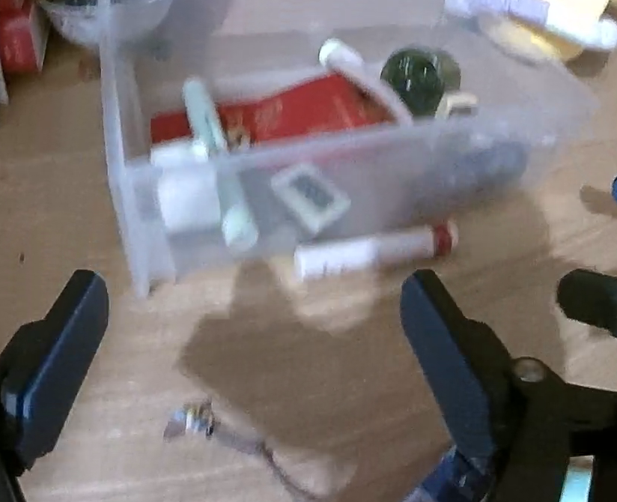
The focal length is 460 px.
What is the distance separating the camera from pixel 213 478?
0.514 ft

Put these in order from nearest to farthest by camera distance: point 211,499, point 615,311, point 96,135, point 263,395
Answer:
point 615,311, point 211,499, point 263,395, point 96,135

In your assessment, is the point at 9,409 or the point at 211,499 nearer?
the point at 9,409

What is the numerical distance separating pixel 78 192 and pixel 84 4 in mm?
128

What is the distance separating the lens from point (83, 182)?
224 mm

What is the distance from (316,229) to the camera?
21.1 centimetres

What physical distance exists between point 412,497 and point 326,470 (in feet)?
0.115

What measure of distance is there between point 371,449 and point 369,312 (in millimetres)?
64

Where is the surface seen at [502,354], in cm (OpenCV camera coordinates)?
(3.9, 2.2, 8.7)

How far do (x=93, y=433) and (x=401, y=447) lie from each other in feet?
0.394

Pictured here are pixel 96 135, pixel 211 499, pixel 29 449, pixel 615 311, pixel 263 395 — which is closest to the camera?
pixel 29 449

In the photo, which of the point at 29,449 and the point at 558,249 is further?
the point at 558,249

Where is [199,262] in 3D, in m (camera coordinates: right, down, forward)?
(-0.047, 0.006, 0.197)

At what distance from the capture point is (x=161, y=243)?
0.560 ft

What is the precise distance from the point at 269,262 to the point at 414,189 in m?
0.076

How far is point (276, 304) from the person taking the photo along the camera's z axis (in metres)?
0.206

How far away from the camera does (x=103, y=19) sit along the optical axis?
0.184 meters

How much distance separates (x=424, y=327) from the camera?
10.8 cm

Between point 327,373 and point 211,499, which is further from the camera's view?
point 327,373

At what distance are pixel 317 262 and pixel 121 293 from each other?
0.291 ft

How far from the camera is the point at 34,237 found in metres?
0.199

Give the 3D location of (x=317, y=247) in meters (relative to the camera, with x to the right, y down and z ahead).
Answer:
(0.004, -0.001, 0.211)

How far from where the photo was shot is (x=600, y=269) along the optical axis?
0.247 meters
